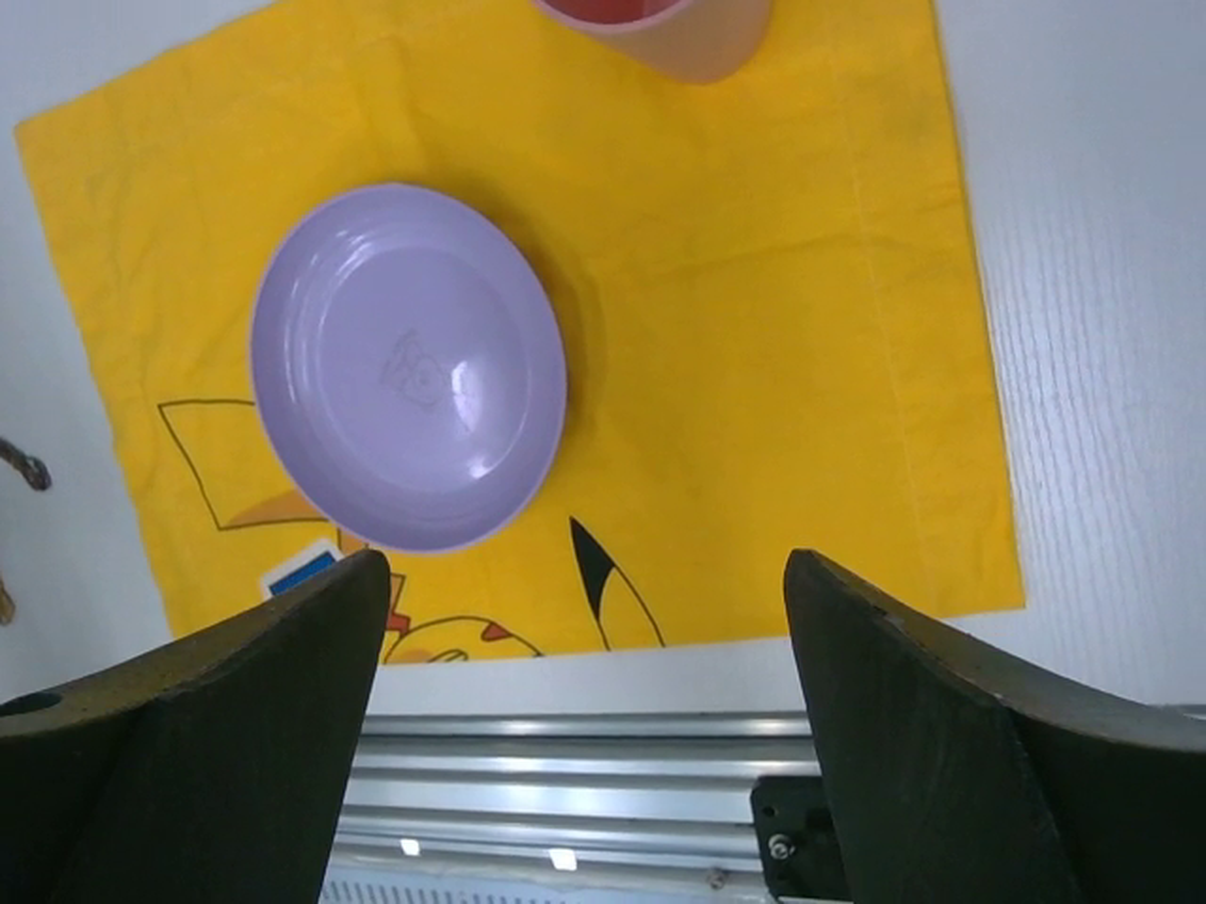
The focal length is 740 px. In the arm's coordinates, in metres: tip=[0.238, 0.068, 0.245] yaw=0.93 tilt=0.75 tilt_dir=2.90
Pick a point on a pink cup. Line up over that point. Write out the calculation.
Pink cup: pixel (698, 42)
Spot straight below the gripper: (746, 415)
Offset right in the picture ≈ -0.014 m
Offset up in the picture ≈ 0.146 m
Picture right, in the arm's axes = (cos(yaw), sin(yaw)) = (cos(0.93), sin(0.93)) = (0.598, 0.802)
Picture up, in the arm's axes = (-sin(yaw), cos(yaw)) = (-0.802, 0.598)
Move = offset right × picture right + offset up × picture up = -0.014 × (0.598, 0.802) + 0.146 × (-0.802, 0.598) = (-0.125, 0.076) m
Goal = tip + move = (0.238, 0.068) + (-0.125, 0.076) = (0.113, 0.144) m
Length of the move = √((-0.125)² + 0.076²) = 0.146 m
Lined up already (within 0.02 m)? 0.146 ≥ 0.02, so no
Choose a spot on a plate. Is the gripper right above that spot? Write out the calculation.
Plate: pixel (407, 356)
Spot straight below the gripper: (746, 415)
Offset right in the picture ≈ -0.190 m
Offset up in the picture ≈ 0.023 m
Picture right, in the arm's axes = (cos(yaw), sin(yaw)) = (cos(0.93), sin(0.93)) = (0.598, 0.802)
Picture up, in the arm's axes = (-sin(yaw), cos(yaw)) = (-0.802, 0.598)
Move = offset right × picture right + offset up × picture up = -0.190 × (0.598, 0.802) + 0.023 × (-0.802, 0.598) = (-0.132, -0.139) m
Goal = tip + move = (0.238, 0.068) + (-0.132, -0.139) = (0.106, -0.071) m
Length of the move = √((-0.132)² + (-0.139)²) = 0.192 m
Lined up (within 0.02 m)? 0.192 ≥ 0.02, so no
